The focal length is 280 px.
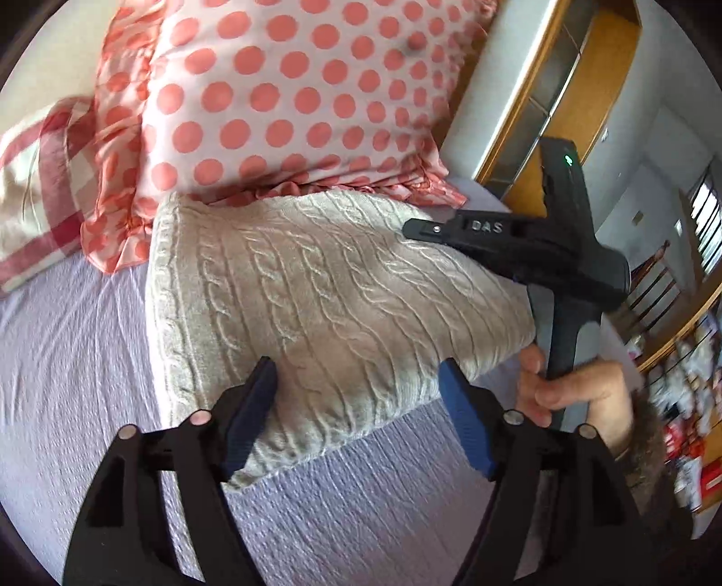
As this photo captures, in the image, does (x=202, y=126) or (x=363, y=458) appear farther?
(x=202, y=126)

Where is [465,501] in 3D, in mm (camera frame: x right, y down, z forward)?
(73, 142, 141)

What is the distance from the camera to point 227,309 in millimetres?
123

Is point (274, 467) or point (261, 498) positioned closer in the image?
point (274, 467)

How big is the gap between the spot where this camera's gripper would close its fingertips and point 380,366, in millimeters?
12

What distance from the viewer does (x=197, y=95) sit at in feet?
0.510

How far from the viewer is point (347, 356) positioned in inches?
4.94

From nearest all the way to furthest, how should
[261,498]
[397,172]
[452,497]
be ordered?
[261,498]
[452,497]
[397,172]

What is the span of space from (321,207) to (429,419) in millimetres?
188

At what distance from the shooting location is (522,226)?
4.98 inches

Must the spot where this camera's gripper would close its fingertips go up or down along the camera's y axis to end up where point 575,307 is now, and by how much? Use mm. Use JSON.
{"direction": "up", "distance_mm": 27}

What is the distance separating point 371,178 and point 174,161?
24.5 cm

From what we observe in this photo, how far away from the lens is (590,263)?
0.107 metres

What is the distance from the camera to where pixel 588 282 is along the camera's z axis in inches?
4.31

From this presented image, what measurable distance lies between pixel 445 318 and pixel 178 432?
13.4 centimetres

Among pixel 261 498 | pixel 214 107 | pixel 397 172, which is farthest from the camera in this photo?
pixel 397 172

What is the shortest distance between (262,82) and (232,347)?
224 millimetres

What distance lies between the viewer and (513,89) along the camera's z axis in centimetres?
45.7

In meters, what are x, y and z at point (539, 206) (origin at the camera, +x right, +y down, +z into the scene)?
(1.039, -0.509, 1.300)

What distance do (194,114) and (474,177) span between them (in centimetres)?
68.0

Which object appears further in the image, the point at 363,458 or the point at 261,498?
the point at 363,458

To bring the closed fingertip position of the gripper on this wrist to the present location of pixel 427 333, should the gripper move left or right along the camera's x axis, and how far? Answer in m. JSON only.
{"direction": "right", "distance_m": 0.035}

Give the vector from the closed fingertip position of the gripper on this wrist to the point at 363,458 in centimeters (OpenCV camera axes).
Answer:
(0.3, 6.7, 2.0)

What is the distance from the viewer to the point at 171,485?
0.099m

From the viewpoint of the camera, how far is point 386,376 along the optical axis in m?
0.123

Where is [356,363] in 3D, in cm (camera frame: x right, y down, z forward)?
(-0.2, 3.1, 12.3)

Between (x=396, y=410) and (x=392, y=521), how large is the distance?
0.081m
